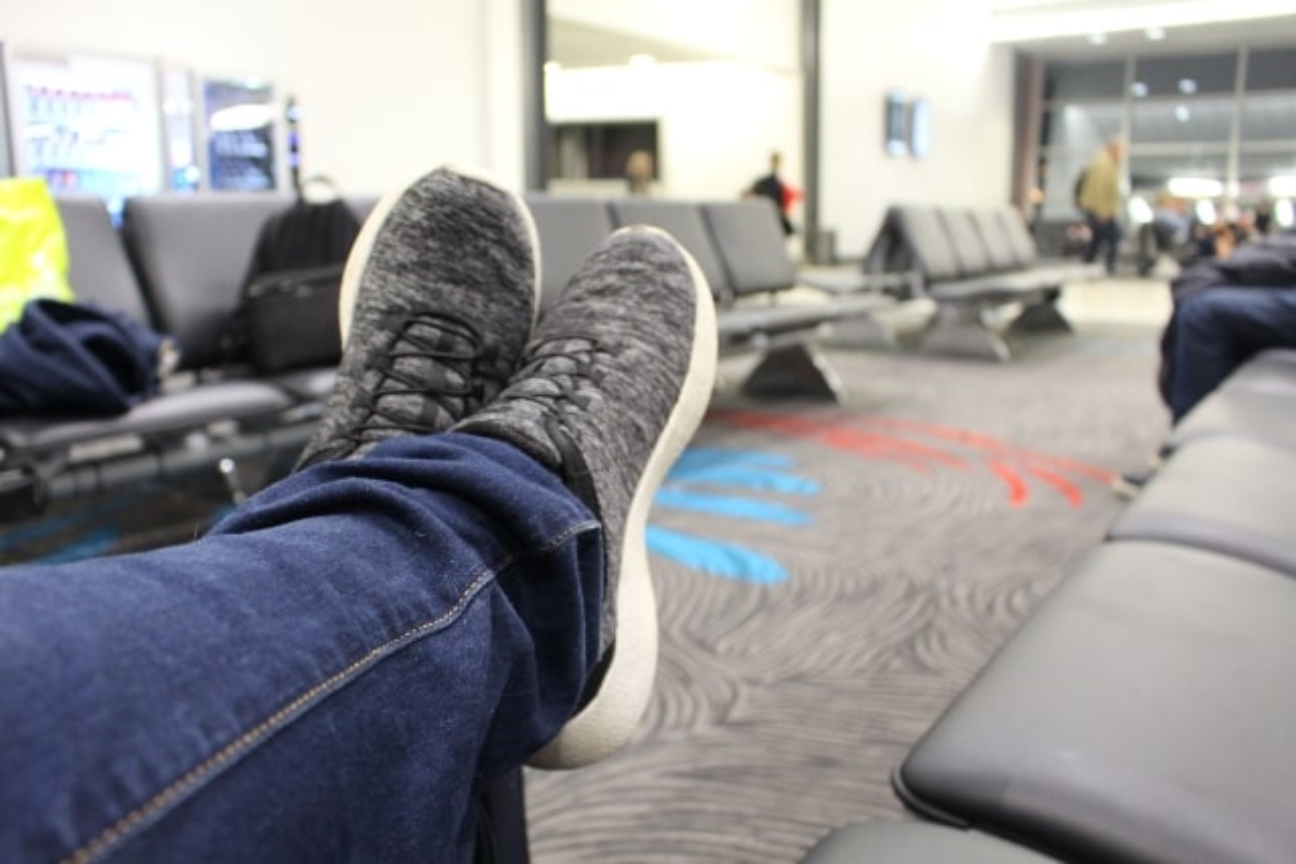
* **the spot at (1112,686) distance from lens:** 5.8 feet
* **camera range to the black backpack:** 12.5 feet
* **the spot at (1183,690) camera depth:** 5.8 feet
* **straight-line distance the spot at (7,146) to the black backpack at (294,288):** 5.8 feet
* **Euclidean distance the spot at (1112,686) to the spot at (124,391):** 8.1 feet
